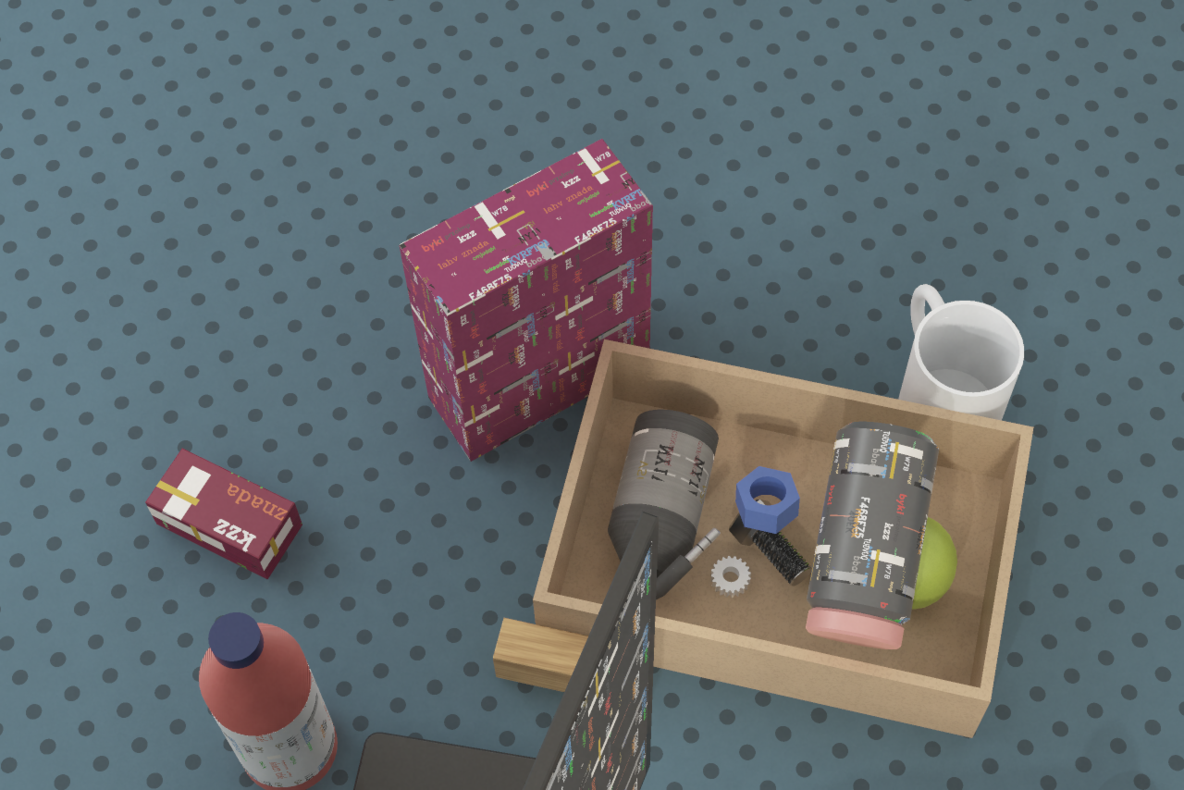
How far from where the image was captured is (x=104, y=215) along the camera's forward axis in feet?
5.004

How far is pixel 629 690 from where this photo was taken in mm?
1002

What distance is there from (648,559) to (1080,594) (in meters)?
0.561

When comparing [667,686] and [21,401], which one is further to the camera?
[21,401]

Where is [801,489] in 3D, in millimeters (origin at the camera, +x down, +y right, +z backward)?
(67, 149, -1406)

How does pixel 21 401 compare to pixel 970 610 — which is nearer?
pixel 970 610

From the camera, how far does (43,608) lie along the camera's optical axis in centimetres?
137.6

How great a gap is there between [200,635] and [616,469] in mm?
313

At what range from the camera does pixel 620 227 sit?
126.8 centimetres

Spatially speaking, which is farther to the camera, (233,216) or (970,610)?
(233,216)

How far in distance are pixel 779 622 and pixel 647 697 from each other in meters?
0.291

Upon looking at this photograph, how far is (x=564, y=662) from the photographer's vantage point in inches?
51.60

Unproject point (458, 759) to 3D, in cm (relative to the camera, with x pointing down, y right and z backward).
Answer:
(24.1, -8.9, -131.4)

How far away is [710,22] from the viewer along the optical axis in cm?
160.1

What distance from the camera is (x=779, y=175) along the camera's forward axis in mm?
1532

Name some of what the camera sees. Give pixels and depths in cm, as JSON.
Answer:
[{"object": "bottle", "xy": [267, 703], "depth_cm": 117.7}, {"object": "block", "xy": [536, 654], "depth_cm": 131.4}]

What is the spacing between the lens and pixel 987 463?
1.392 meters

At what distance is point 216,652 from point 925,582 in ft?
1.543
